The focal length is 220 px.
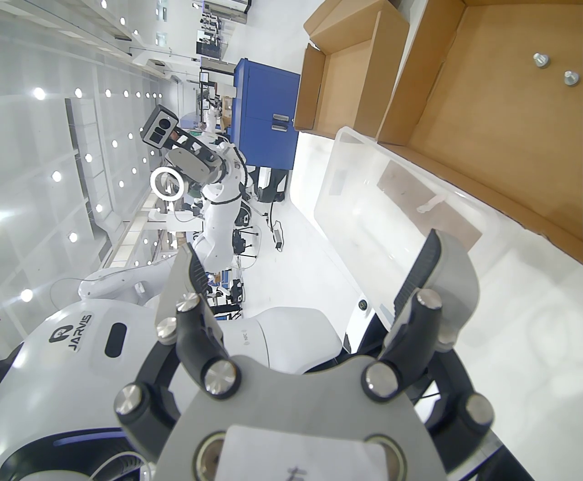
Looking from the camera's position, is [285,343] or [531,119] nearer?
[531,119]

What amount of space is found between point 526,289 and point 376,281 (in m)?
0.205

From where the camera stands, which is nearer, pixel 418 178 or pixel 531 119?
pixel 531 119

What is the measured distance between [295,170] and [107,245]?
5.980 meters

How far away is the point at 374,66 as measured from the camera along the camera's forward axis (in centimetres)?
36.7

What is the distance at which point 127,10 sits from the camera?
459.3cm

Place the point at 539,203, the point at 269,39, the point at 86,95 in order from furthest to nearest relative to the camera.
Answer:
the point at 86,95, the point at 269,39, the point at 539,203

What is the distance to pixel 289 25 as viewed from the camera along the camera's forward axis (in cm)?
256.6

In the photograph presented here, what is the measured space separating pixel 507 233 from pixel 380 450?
0.307m

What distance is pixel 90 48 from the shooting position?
3.910 m

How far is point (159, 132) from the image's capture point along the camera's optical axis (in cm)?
36.7

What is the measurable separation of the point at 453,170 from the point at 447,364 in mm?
313

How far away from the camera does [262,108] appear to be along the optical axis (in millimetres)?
1365

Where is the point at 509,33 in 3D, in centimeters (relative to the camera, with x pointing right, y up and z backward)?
(24.8, 23.1, -23.1)

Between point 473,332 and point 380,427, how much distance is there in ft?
1.081

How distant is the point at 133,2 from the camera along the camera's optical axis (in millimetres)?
4543

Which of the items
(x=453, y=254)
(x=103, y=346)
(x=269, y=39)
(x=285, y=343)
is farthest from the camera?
(x=269, y=39)

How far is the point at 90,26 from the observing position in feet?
12.420

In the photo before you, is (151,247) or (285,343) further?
(151,247)

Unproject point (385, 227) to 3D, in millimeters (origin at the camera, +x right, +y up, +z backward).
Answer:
(169, 4, -423)

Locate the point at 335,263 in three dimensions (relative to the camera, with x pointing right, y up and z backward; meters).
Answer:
(0.320, -0.289, -1.840)

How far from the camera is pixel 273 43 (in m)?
3.101

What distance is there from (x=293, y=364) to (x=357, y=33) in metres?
0.708
